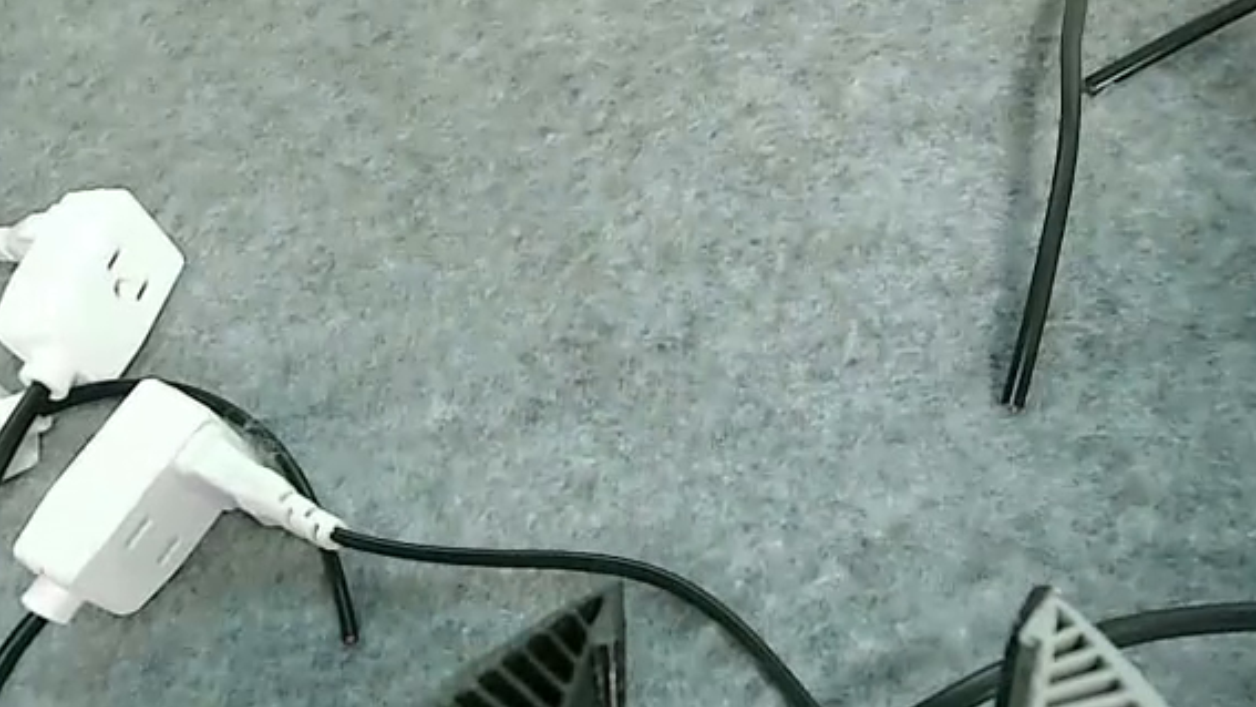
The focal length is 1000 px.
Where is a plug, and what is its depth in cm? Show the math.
Pixel: (156, 477)
Edge pixels: (111, 612), (249, 450)
Size in the image = √((249 - 111)² + (612 - 450)²) = 213 px
Physical size ≈ 4.7 cm
Distance from the camera = focal length · physical size / size in the image = 1000 · 4.7 / 213 = 22.1 cm
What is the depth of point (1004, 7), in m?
0.267
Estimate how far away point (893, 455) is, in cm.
21.5
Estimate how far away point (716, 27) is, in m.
0.283
